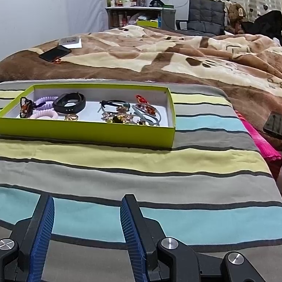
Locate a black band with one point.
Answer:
(70, 103)

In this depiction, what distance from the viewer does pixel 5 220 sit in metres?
0.186

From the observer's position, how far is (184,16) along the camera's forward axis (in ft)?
8.035

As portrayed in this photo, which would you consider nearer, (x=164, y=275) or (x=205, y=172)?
(x=164, y=275)

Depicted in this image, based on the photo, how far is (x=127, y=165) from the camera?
0.276 m

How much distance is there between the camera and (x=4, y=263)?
5.8cm

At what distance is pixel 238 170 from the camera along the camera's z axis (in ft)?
0.912

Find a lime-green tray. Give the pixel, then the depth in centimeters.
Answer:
[87, 133], 30.5 centimeters

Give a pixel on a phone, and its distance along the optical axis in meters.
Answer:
(55,54), 0.937 meters

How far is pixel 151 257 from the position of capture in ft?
0.242

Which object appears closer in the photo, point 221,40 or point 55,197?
point 55,197

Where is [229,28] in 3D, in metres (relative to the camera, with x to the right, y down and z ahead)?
(1.048, -1.206, 2.160)

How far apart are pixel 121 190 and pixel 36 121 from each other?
0.529 ft

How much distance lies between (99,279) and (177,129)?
25.9 centimetres

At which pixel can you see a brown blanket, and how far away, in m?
(197, 59), 0.942 m

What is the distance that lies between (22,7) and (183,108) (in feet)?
5.768

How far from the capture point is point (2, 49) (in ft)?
4.634

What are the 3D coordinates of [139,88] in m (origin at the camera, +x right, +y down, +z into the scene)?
(0.000, -0.098, 0.422)

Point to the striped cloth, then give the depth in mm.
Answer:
(87,177), 253 mm

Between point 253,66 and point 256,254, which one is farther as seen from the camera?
point 253,66

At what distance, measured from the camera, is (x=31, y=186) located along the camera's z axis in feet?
0.759

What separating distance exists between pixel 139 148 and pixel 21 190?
16.1 cm
